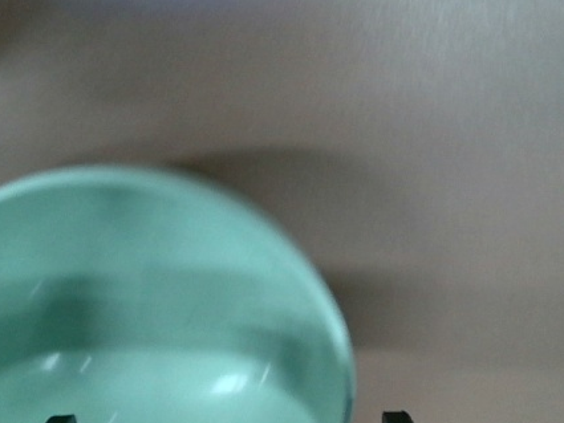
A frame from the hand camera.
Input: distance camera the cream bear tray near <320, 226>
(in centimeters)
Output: This photo doesn't show any cream bear tray.
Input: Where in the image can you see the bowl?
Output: <125, 350>
